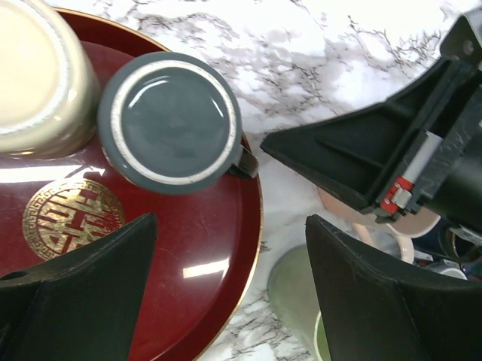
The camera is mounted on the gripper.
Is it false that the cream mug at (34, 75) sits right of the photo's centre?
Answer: yes
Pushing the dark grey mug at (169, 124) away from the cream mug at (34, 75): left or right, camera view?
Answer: right
